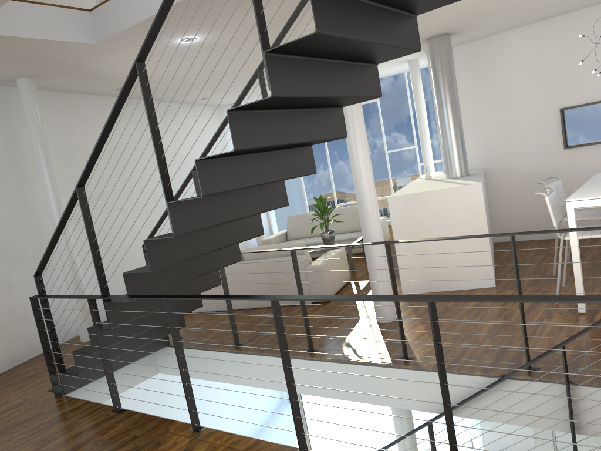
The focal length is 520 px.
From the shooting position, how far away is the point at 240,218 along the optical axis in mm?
2870

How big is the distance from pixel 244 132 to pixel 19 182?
3384 millimetres

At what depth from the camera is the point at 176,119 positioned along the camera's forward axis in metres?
7.18

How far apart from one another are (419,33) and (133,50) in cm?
250

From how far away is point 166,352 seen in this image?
14.1 feet

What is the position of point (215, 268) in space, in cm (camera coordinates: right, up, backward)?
(-55, -19, -336)

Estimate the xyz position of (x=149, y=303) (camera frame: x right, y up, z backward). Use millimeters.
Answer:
(-935, -399, -3233)

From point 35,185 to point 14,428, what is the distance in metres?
2.52

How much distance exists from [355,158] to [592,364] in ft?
6.27

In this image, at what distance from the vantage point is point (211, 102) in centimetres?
776

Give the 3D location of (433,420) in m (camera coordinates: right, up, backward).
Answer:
(0.74, -1.00, -2.88)

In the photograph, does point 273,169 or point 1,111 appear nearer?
point 273,169

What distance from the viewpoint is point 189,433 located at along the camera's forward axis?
263 cm

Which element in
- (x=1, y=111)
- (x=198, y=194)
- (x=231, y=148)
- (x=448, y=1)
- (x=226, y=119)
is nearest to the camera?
(x=448, y=1)

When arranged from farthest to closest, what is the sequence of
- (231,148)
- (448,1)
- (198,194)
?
(231,148)
(198,194)
(448,1)

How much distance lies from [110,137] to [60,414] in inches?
140

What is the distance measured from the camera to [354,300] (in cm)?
189

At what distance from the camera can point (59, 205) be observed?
4.67m

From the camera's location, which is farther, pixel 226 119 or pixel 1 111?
pixel 1 111

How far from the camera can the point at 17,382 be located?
398 cm

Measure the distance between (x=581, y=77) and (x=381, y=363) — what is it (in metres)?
3.77

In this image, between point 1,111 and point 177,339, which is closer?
point 177,339

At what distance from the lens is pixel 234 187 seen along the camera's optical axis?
8.17 ft
